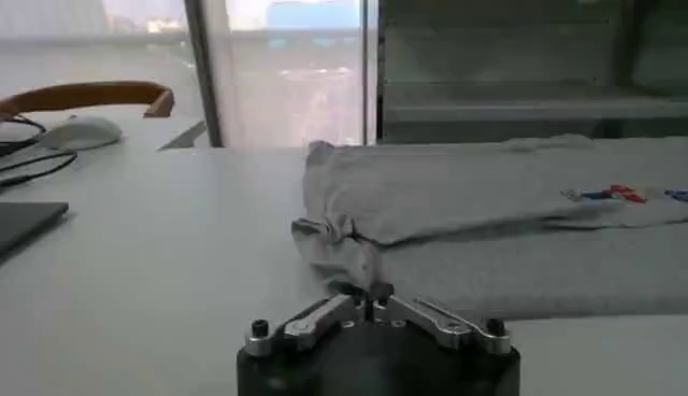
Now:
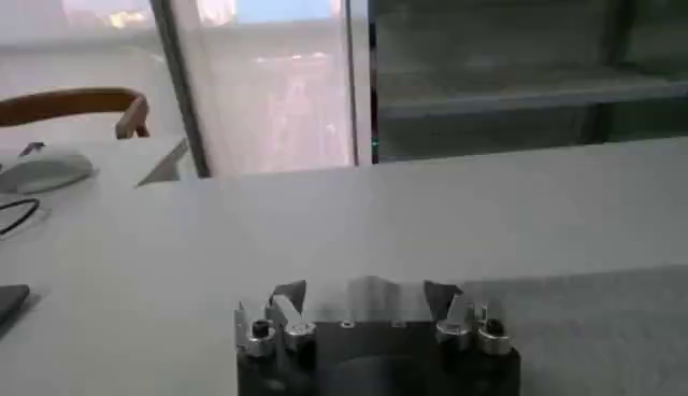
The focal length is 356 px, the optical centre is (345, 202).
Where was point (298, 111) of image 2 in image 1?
[313, 115]
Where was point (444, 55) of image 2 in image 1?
[455, 68]
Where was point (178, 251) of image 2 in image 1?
[189, 193]
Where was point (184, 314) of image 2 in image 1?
[188, 232]
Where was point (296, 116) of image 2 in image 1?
[311, 120]
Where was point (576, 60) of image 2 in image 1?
[585, 80]
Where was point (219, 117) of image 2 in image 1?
[239, 116]
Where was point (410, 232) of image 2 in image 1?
[386, 191]
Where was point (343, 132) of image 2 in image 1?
[355, 138]
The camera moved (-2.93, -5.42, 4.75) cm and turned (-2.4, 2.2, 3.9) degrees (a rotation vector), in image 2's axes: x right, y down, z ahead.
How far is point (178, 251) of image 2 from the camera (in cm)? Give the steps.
In image 1: (189, 193)
Lens distortion: small
Corrected for the turn = (189, 193) rotated by (2.4, -2.2, -3.9) degrees = (171, 189)
Shift in y = 189 - 251 = -62 px
Pixels from centre = 189 - 202 = -13 px
Depth = (focal length * move down - pixels from centre * move ahead) / shift = (356 * (-5.42) - (-13) * 4.75) / (-62) = (-1929.52 - (-61.75)) / (-62) = -1867.77 / (-62) = 30.1 cm
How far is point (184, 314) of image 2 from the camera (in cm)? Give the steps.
In image 1: (188, 232)
Lens distortion: small
Corrected for the turn = (188, 232) rotated by (2.4, -2.2, -3.9) degrees = (174, 229)
Shift in y = 229 - 314 = -85 px
Pixels from centre = 229 - 202 = 27 px
Depth = (focal length * move down - pixels from centre * move ahead) / shift = (356 * (-5.42) - 27 * 4.75) / (-85) = (-1929.52 - 128.25) / (-85) = -2057.77 / (-85) = 24.2 cm
